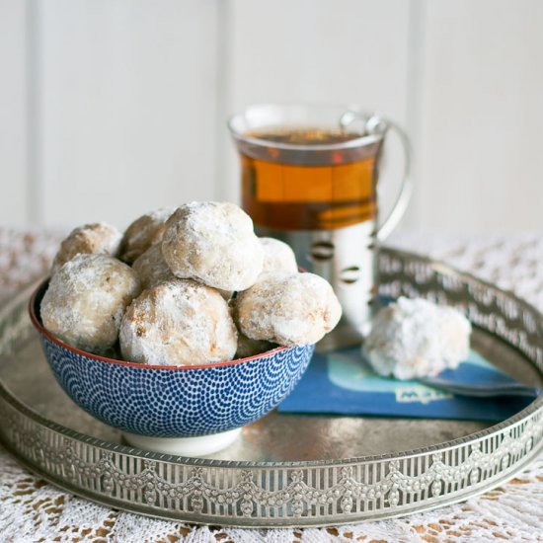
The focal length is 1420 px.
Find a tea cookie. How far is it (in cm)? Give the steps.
Location: (178, 326)
Edge pixels: (120, 328), (234, 325)
Span in pixels = √((234 - 120)² + (328 - 325)²) = 114 px
Real span ≈ 4.3 cm
Distance = focal length × real span / span in pixels = 1420 × 4.3 / 114 = 53.6 cm
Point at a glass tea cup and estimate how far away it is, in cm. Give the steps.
Location: (321, 195)
Edge pixels: (287, 107), (366, 330)
Span in pixels = √((366 - 287)² + (330 - 107)²) = 237 px
Real span ≈ 11.7 cm
Distance = focal length × real span / span in pixels = 1420 × 11.7 / 237 = 70.1 cm
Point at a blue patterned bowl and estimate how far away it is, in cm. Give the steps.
Location: (172, 386)
Edge pixels: (55, 376), (284, 396)
Span in pixels = √((284 - 55)² + (396 - 376)²) = 230 px
Real span ≈ 9.0 cm
Distance = focal length × real span / span in pixels = 1420 × 9.0 / 230 = 55.6 cm
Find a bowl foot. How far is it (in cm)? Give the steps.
Location: (184, 443)
Edge pixels: (129, 443), (237, 437)
Span in pixels = √((237 - 129)² + (443 - 437)²) = 108 px
Real span ≈ 4.4 cm
Distance = focal length × real span / span in pixels = 1420 × 4.4 / 108 = 57.9 cm
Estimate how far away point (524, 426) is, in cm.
58.3
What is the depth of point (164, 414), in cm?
55.4
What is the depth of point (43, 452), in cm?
57.1
